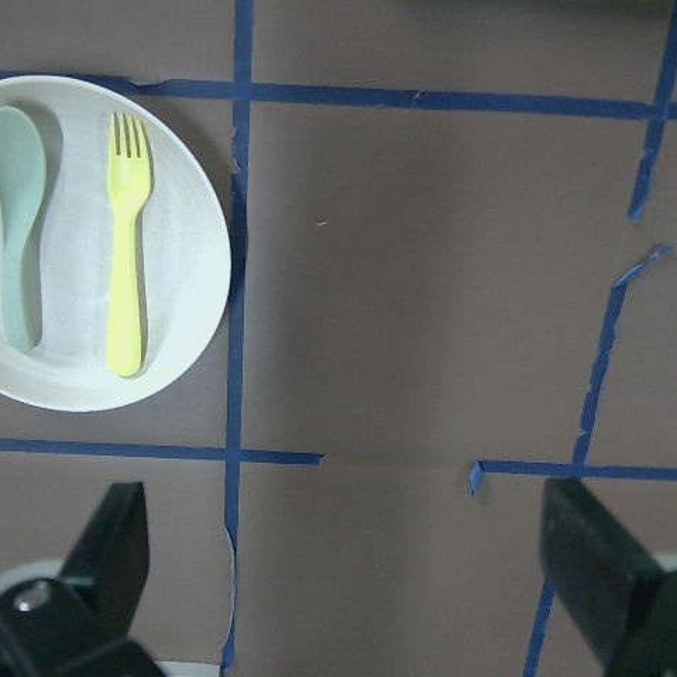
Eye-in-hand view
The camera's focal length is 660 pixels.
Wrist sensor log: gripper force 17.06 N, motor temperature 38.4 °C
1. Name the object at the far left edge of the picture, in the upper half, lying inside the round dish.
A pale green spoon
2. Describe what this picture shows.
A gripper is held over a grey-brown surface marked with blue tape, with a white dish holding a yellow fork and a pale green spoon at the left.
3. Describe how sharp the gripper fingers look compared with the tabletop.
Blurrier than the tabletop
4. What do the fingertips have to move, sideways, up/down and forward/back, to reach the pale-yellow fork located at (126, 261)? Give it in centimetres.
left by 12.0 cm, then up by 3.3 cm, then forward by 25.2 cm
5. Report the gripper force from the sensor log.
17.06 N
